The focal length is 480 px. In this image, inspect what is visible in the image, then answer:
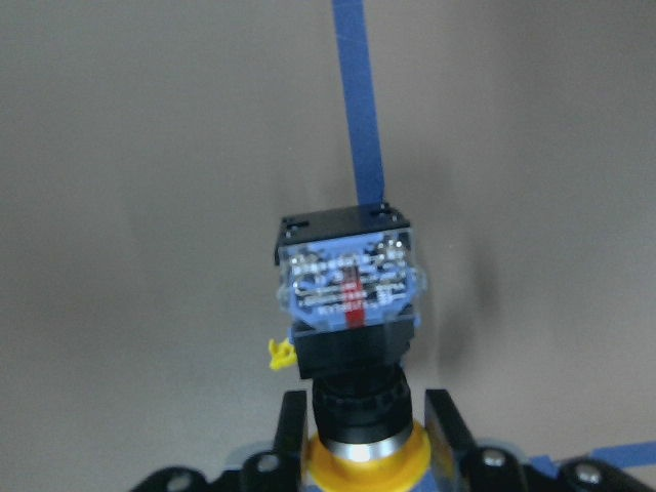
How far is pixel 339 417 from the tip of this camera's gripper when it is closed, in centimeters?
3.7

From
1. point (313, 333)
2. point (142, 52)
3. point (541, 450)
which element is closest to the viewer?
point (313, 333)

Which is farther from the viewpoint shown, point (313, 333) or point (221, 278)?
point (221, 278)

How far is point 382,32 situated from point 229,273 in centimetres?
9.7

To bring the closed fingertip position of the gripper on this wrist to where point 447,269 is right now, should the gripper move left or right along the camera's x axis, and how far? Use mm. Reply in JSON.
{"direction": "right", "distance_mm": 30}

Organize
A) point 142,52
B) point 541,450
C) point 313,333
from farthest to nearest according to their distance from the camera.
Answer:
point 541,450 → point 142,52 → point 313,333

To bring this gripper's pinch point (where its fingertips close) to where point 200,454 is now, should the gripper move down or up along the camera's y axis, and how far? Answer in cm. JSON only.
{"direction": "down", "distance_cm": 2.3}

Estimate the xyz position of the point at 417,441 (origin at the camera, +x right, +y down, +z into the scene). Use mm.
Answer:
(26, 56, 137)

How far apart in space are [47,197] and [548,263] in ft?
0.584

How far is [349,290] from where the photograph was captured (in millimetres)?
117

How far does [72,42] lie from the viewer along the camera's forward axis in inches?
6.20

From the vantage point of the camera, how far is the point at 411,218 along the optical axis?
0.165 metres

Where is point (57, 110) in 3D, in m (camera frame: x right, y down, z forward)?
(-0.092, -0.047, 0.162)

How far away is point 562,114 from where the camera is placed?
6.21 inches

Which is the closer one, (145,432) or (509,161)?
(509,161)

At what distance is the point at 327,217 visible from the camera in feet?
0.438

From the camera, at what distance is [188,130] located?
0.531 feet

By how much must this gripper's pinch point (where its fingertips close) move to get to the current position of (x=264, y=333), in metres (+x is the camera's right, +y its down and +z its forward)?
(-0.036, -0.026, 0.014)

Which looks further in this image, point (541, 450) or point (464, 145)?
point (541, 450)

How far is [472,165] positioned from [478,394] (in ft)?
0.276

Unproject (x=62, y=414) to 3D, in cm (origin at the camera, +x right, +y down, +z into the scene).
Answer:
(-10.3, 6.4, 18.3)

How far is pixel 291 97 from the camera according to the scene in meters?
0.159

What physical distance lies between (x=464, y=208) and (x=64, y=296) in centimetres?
14.8

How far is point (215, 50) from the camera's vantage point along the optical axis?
157mm

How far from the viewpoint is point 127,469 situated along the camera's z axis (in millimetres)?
187

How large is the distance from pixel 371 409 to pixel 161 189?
4.02 inches
